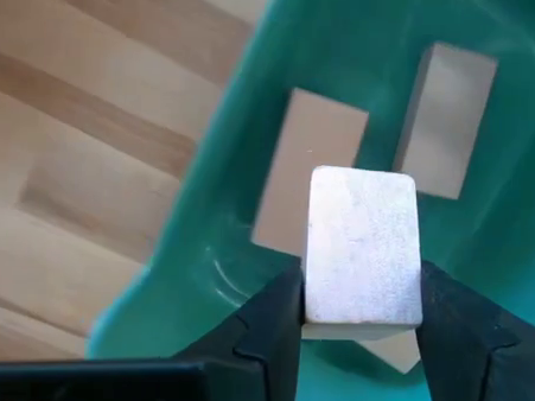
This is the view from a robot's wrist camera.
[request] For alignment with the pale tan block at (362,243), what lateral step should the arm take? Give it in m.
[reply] 0.001 meters to the right
